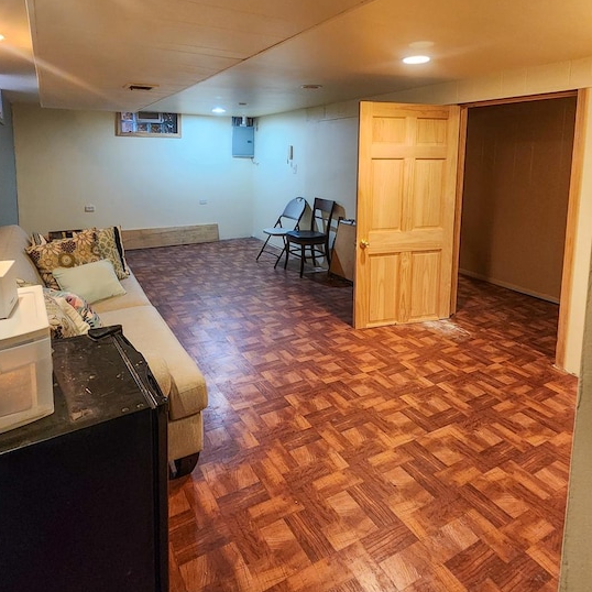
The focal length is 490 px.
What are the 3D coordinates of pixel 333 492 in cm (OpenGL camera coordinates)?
(16, -84, -212)

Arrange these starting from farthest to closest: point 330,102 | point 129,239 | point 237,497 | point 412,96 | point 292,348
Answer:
point 129,239, point 330,102, point 412,96, point 292,348, point 237,497

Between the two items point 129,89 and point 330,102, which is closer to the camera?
point 129,89

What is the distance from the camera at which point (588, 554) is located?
84 cm

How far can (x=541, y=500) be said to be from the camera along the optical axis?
2.07 m

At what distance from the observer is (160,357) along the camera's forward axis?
7.10ft

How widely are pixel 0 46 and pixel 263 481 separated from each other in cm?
307

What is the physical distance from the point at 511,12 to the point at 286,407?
88.0 inches

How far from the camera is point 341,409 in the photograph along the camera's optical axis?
2790 mm

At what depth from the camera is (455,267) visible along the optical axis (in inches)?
171

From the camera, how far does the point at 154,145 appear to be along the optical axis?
291 inches

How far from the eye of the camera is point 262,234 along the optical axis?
322 inches

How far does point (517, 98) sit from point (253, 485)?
312 cm

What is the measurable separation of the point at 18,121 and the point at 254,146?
3.40 m

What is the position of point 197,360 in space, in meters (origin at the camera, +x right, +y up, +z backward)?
(-0.69, -0.45, -3.45)

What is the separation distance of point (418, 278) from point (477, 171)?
2.19 meters

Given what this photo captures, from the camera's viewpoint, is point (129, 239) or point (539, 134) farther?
point (129, 239)

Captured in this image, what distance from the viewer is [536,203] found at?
4.96 m

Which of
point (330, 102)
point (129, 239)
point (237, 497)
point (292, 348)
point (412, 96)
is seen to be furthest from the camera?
point (129, 239)

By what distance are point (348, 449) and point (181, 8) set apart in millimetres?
2072

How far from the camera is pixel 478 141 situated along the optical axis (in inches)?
217

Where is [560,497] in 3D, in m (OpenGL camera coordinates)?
(1.12, -0.85, -2.09)
